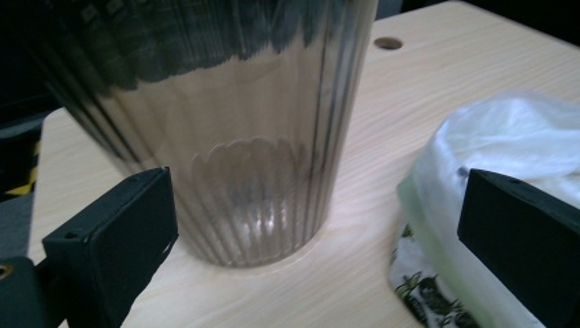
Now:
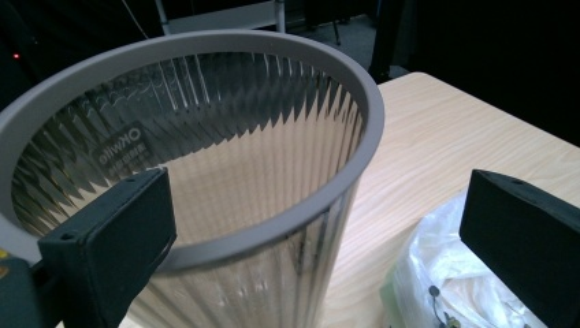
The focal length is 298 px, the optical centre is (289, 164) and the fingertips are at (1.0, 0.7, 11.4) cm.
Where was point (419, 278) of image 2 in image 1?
[446, 159]
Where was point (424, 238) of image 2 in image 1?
[452, 139]
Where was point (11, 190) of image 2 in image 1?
out of view
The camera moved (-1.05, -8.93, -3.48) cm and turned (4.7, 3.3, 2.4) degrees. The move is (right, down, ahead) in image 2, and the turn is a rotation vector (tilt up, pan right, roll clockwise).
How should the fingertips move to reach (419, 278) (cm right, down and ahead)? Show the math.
In image 1: (446, 159)
Lens distortion: small
Corrected for the turn = (446, 159) rotated by (-4.7, -3.3, -2.4) degrees = (425, 177)
Disparity in y = 177 − 278 = -101 px
Pixels from centre = 177 − 164 = 13 px
Depth = (focal length × move down − pixels from centre × move ahead) ÷ disparity = (298 × (-8.93) − 13 × (-3.48)) ÷ (-101) = (-2661.14 − (-45.24)) ÷ (-101) = -2615.9 ÷ (-101) = 25.9 cm
Right of the camera = (x − centre x) × depth ÷ focal length = (419 − 289) × 25.9 ÷ 298 = 11.3 cm
Down from the camera = (y − centre y) × depth ÷ focal length = (278 − 164) × 25.9 ÷ 298 = 9.9 cm
Offset = (right, down, depth) − fingertips = (11.3, 9.9, 25.9) − (1.0, 0.7, 11.4) = (10.3, 9.2, 14.5) cm
Would the fingertips close on that exact spot? no
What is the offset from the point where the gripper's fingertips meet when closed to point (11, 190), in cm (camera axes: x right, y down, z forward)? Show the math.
In image 1: out of view, so can't triangulate
Depth ≈ 15.8 cm
Right of the camera ≈ -14.9 cm
Down from the camera ≈ 1.4 cm
Offset = (right, down, depth) − fingertips = (-14.9, 1.4, 15.8) − (1.0, 0.7, 11.4) = (-15.9, 0.7, 4.4) cm
Would the fingertips close on that exact spot? no
